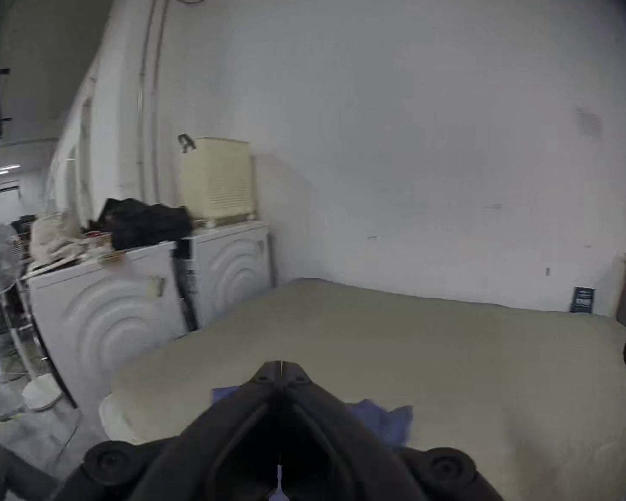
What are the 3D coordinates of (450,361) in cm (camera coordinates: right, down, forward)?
(42.1, 32.3, 61.0)

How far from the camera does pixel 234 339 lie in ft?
2.506

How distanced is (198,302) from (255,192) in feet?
2.780

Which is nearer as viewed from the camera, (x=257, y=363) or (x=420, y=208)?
(x=257, y=363)

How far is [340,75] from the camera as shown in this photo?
1.117 metres

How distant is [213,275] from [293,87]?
1.167 metres

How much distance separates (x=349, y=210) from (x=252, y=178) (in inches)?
26.73

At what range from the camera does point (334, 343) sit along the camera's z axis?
2.461 ft

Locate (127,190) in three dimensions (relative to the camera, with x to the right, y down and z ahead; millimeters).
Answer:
(-1231, -433, 1283)

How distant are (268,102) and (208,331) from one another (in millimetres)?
1355

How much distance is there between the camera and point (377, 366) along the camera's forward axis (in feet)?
2.053

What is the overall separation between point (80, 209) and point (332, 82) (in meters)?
2.395

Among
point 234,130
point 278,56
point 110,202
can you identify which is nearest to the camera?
point 110,202

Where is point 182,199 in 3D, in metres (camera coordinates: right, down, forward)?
(-0.735, -0.302, 1.229)

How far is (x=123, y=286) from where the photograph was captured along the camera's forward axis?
24.74 inches

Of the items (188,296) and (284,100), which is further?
(284,100)

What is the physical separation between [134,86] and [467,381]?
2.348m

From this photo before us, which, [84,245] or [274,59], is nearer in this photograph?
[84,245]

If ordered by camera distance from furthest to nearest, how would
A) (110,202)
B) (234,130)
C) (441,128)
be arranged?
(234,130)
(441,128)
(110,202)

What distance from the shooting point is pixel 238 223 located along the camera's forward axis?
128.8cm

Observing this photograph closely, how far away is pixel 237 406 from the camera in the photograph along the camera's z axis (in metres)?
0.069

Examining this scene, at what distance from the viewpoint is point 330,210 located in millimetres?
1330

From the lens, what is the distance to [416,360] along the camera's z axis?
64.1 centimetres
